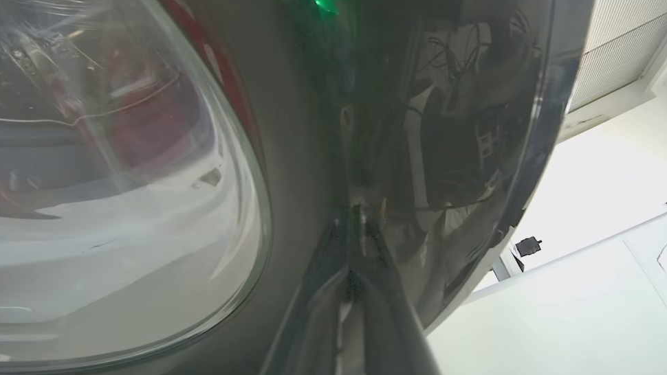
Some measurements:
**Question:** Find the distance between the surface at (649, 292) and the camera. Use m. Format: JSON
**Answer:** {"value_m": 0.977}

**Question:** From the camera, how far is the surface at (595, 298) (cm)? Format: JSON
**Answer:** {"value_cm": 102.9}

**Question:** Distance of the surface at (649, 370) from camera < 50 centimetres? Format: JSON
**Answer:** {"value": false}

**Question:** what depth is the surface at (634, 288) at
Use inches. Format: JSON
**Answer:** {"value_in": 39.2}

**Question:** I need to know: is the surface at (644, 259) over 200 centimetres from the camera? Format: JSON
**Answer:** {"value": false}

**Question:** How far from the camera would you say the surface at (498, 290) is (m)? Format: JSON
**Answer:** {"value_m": 1.134}

